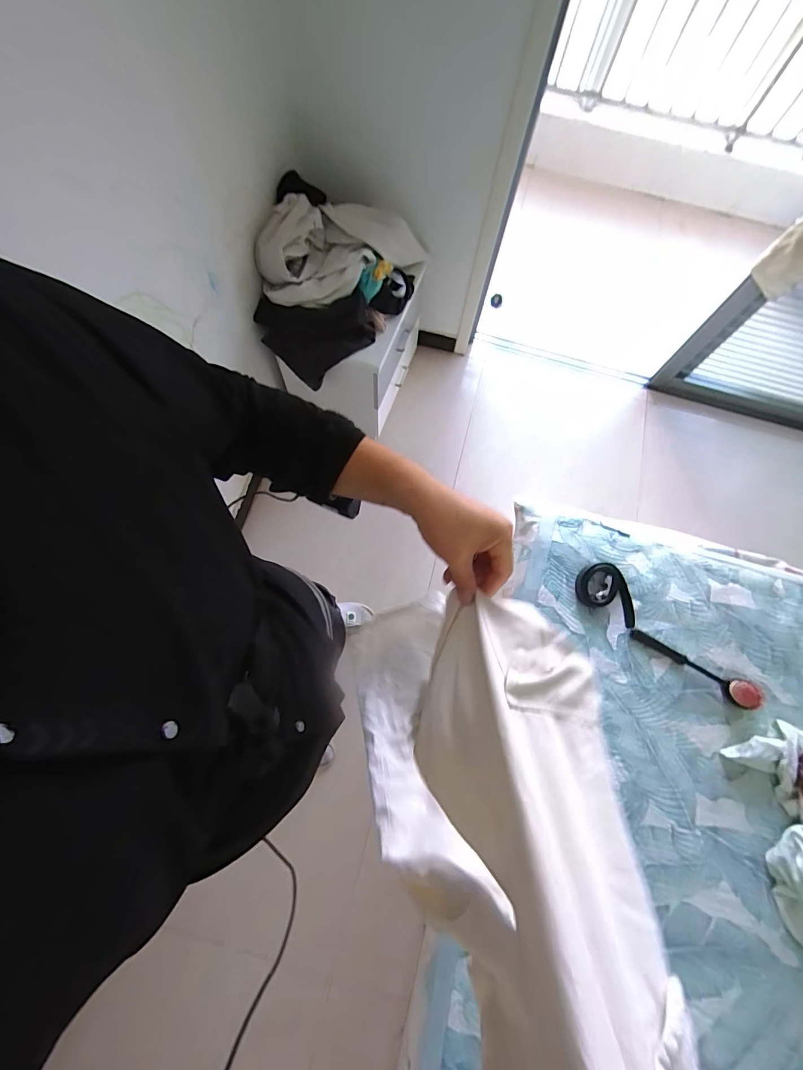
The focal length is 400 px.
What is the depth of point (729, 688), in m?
1.05
